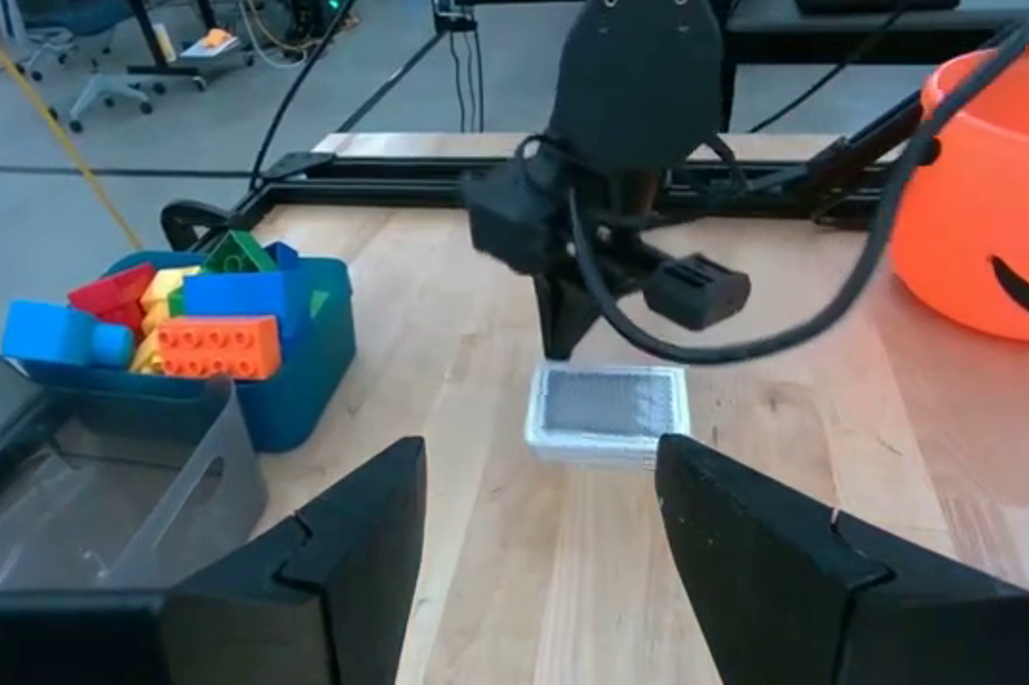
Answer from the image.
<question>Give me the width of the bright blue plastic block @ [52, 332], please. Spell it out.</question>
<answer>Thirty millimetres.</answer>
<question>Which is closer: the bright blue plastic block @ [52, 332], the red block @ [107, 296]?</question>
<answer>The bright blue plastic block.</answer>
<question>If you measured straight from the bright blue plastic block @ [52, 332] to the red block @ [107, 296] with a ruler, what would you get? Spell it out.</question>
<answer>Sixty-three millimetres.</answer>
